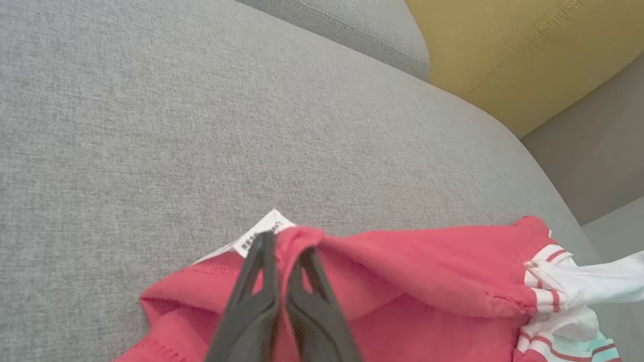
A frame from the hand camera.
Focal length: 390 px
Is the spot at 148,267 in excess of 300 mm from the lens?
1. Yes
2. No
2. No
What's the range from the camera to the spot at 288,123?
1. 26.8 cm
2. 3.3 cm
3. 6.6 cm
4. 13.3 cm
1. 26.8 cm
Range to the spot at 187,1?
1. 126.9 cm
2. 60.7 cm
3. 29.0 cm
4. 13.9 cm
3. 29.0 cm
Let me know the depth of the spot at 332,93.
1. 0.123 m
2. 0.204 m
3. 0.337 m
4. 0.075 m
3. 0.337 m
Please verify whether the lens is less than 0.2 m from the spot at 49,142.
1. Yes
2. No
1. Yes
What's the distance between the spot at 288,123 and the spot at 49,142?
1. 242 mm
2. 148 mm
2. 148 mm
